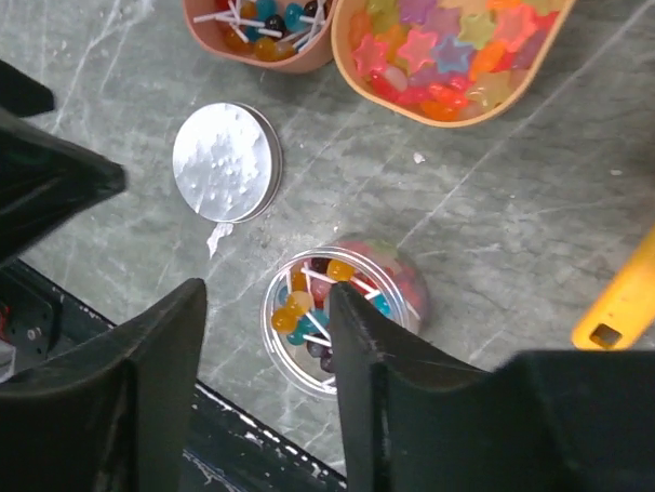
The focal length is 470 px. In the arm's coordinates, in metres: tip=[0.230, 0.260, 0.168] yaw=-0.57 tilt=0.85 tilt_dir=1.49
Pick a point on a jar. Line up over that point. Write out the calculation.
Jar: pixel (387, 280)
Going straight down, the gripper lands at: (401, 228)
Offset right in the image: about 0.007 m, ignoring height (the point only appears left of the landing spot because of the viewpoint)
Offset up in the image: about -0.020 m
Image right, in the arm's axes = (cos(yaw), sin(yaw)) = (cos(-0.57), sin(-0.57)) = (0.842, -0.540)
Image up, in the arm's axes = (-sin(yaw), cos(yaw)) = (0.540, 0.842)
Move = offset right * image right + offset up * image up = 0.007 * (0.842, -0.540) + (-0.020) * (0.540, 0.842) = (-0.005, -0.021) m
Target = tip + move = (0.230, 0.260) + (-0.005, -0.021) = (0.225, 0.239) m
Distance to move = sqrt((-0.005)^2 + (-0.021)^2) = 0.022 m
Lined up already (within 0.02 m)? 0.022 >= 0.02, so no
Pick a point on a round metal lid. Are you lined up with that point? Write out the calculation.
Round metal lid: pixel (228, 148)
Going straight down, the gripper lands at: (401, 228)
Offset right in the image: about -0.116 m
Offset up in the image: about 0.049 m
Image right, in the arm's axes = (cos(yaw), sin(yaw)) = (cos(-0.57), sin(-0.57)) = (0.842, -0.540)
Image up, in the arm's axes = (-sin(yaw), cos(yaw)) = (0.540, 0.842)
Move = offset right * image right + offset up * image up = -0.116 * (0.842, -0.540) + 0.049 * (0.540, 0.842) = (-0.071, 0.104) m
Target = tip + move = (0.230, 0.260) + (-0.071, 0.104) = (0.159, 0.364) m
Distance to move = sqrt((-0.071)^2 + 0.104^2) = 0.126 m
Lined up (within 0.02 m)? 0.126 >= 0.02, so no
